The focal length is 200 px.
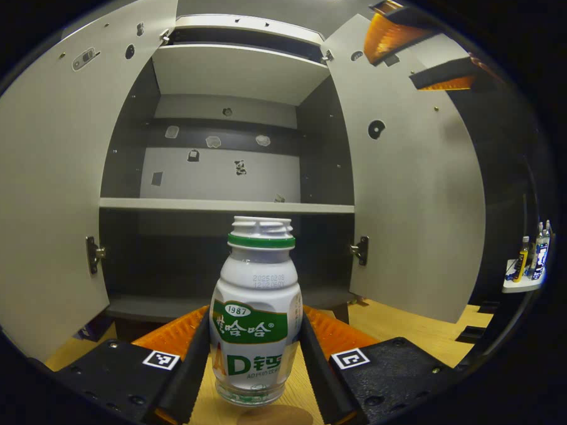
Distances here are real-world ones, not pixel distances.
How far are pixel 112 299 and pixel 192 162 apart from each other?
0.453 metres

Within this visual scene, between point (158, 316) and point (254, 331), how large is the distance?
10.33 inches

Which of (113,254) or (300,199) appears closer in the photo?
(113,254)

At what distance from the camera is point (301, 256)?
589 mm

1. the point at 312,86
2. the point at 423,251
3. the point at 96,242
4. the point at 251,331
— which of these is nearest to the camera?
the point at 251,331

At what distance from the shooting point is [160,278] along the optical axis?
401 millimetres

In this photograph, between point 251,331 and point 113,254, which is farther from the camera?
point 113,254

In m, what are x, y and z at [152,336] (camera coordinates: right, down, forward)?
(-0.069, 0.080, 0.073)

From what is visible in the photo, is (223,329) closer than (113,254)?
Yes

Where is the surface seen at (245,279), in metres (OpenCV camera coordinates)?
(-0.017, 0.035, 0.087)

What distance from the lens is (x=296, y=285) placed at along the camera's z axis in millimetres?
102

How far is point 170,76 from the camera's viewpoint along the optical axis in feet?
1.265

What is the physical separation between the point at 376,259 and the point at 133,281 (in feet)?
1.669

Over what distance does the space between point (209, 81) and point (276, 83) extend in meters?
0.205

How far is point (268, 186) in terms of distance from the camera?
0.609m

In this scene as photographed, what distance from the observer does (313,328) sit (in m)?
0.102

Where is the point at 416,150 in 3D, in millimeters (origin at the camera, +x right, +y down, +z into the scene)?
(210, -105, 247)

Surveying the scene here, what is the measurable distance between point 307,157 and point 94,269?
612 mm

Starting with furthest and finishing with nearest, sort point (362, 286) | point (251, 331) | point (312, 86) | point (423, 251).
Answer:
point (312, 86) → point (362, 286) → point (423, 251) → point (251, 331)

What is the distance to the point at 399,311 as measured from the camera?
46.9 cm

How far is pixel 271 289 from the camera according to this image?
88mm

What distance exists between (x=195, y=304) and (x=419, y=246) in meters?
0.389

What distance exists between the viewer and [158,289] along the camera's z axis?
0.329 m
